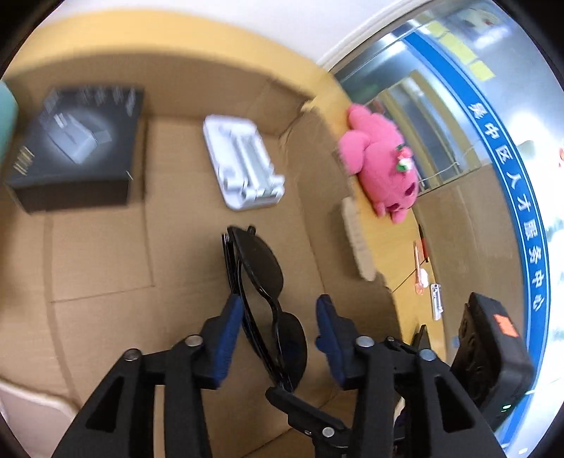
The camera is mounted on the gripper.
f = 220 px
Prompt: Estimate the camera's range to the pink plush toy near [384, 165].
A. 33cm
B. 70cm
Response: A. 33cm

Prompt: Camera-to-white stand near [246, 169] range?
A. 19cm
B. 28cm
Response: A. 19cm

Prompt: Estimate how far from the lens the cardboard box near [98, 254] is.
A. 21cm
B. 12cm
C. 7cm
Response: B. 12cm

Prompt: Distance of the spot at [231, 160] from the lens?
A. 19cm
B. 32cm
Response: A. 19cm

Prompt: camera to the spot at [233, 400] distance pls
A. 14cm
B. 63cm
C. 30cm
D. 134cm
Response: A. 14cm

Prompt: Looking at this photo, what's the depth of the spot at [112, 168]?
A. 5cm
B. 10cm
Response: B. 10cm

